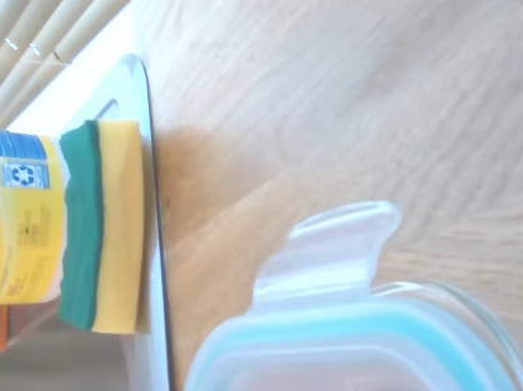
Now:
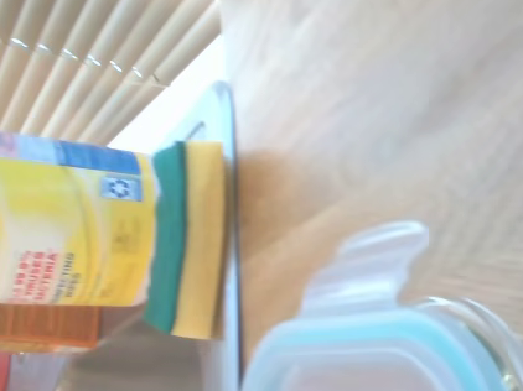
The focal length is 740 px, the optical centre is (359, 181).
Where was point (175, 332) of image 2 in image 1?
[95, 328]
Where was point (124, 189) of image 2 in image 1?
[29, 176]
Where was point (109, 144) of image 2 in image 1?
[8, 128]
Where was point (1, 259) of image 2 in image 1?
out of view
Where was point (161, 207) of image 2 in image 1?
[72, 193]
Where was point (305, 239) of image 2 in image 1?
[238, 220]
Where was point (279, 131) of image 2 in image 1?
[203, 106]
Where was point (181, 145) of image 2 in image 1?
[92, 124]
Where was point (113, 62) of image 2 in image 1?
[8, 39]
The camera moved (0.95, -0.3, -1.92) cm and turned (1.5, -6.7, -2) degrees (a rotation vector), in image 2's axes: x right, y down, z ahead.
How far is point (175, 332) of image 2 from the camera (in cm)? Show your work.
Match in image 1: (95, 328)
Lens distortion: small
Corrected for the turn = (95, 328) rotated by (-1.5, 6.7, 2) degrees = (183, 335)
Shift in x = 183 - 175 = 8 px, too small to triangulate
Depth ≈ 38.4 cm
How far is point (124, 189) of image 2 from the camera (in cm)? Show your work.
Match in image 1: (29, 176)
Lens distortion: small
Corrected for the turn = (29, 176) rotated by (-1.5, 6.7, 2) degrees = (128, 186)
Shift in x = 128 - 124 = 4 px, too small to triangulate
Depth ≈ 46.6 cm
